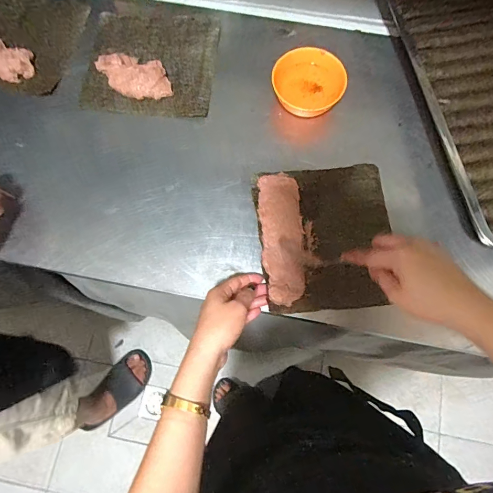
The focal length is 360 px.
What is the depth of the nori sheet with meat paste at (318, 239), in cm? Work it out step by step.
Edges: (319, 170), (319, 310)
Real span ≈ 19.4 cm
Span in the image = 310 - 170 = 140 px
Depth = focal length × real span / span in the image = 360 × 19.4 / 140 = 49.9 cm
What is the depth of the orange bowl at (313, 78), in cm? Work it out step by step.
Edges: (271, 82), (347, 82)
Real span ≈ 11.4 cm
Span in the image = 347 - 271 = 76 px
Depth = focal length × real span / span in the image = 360 × 11.4 / 76 = 54.0 cm
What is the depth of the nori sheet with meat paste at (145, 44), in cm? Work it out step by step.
Edges: (85, 74), (213, 74)
Real span ≈ 20.1 cm
Span in the image = 213 - 85 = 128 px
Depth = focal length × real span / span in the image = 360 × 20.1 / 128 = 56.5 cm
